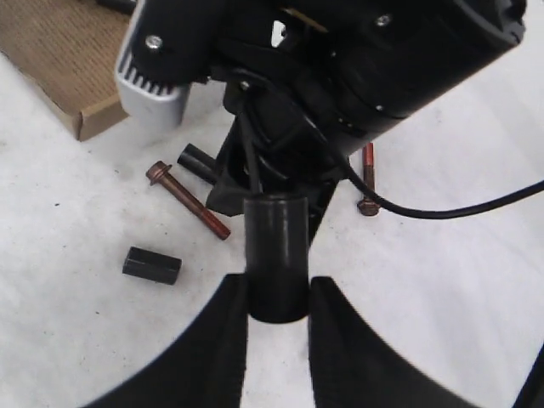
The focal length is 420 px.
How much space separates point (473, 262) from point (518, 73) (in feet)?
0.921

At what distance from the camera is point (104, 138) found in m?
0.300

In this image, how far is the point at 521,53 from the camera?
0.552m

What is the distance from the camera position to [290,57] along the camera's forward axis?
0.520 feet

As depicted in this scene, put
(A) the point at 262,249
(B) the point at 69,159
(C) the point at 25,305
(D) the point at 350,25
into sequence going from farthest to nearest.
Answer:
(B) the point at 69,159, (C) the point at 25,305, (D) the point at 350,25, (A) the point at 262,249

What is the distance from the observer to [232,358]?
86 millimetres

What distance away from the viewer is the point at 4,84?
286 millimetres

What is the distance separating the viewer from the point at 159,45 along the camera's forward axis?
0.438 ft

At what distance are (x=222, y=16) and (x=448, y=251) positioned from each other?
0.328 meters

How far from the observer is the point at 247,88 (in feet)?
0.616

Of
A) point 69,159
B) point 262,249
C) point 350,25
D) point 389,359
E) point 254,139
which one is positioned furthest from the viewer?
point 69,159

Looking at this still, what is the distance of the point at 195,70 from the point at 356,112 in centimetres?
6.3

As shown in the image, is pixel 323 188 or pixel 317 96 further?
pixel 323 188

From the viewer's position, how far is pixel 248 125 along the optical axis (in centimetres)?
18.7

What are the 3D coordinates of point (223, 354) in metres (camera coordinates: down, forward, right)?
(0.030, 0.076, -0.009)

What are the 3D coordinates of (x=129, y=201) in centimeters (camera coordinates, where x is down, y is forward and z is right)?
(1.1, 29.2, -9.9)

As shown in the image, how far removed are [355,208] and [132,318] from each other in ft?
0.651

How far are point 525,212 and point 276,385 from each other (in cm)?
32.6

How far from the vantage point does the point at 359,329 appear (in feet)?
0.284

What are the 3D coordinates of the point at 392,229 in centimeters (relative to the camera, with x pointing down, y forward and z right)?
(3.9, 37.1, 10.5)

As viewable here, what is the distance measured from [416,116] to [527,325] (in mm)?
223

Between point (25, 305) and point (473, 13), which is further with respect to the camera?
point (25, 305)

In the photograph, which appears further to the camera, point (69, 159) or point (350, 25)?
point (69, 159)
